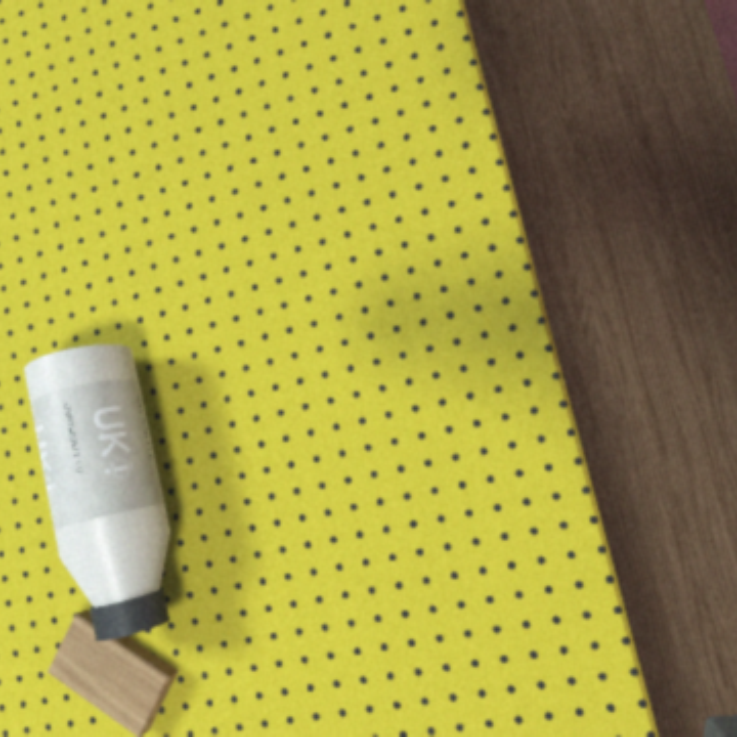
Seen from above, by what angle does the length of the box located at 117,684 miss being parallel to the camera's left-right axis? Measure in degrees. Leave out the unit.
27
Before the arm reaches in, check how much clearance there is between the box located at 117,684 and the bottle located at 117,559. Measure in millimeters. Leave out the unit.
7
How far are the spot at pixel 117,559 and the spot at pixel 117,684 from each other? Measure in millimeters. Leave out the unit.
65
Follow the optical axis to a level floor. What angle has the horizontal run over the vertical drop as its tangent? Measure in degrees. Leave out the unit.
12
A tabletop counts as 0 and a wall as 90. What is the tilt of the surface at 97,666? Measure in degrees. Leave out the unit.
0
